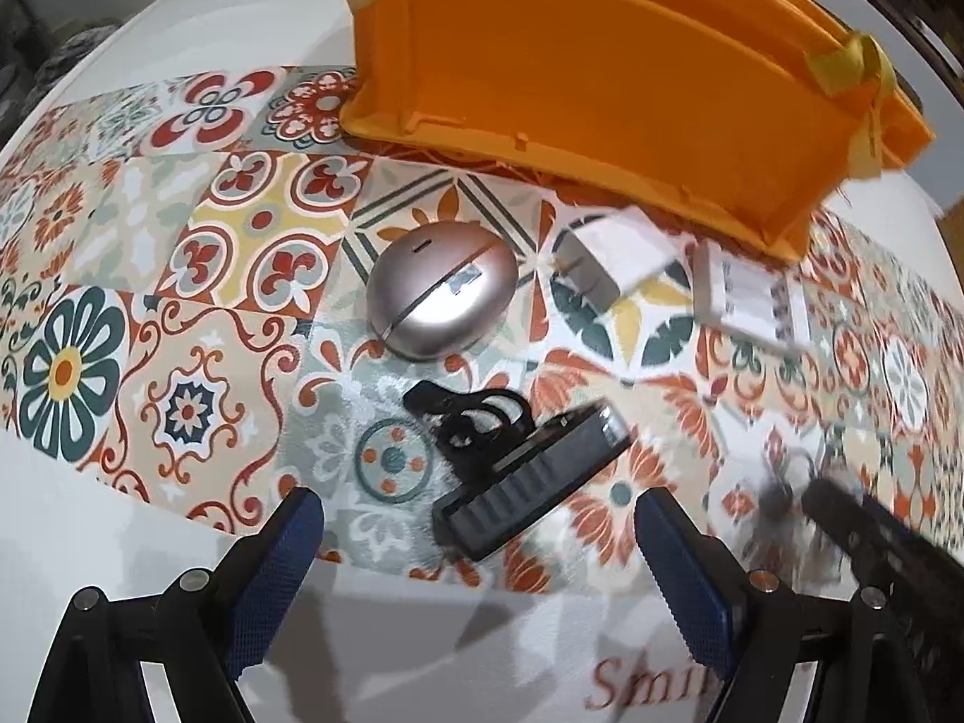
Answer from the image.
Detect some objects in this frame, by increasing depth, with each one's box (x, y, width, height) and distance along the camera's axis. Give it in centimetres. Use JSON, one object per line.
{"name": "black clip-on light", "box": [403, 381, 230, 180], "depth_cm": 13.5}
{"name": "white power adapter", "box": [556, 206, 121, 106], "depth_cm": 17.4}

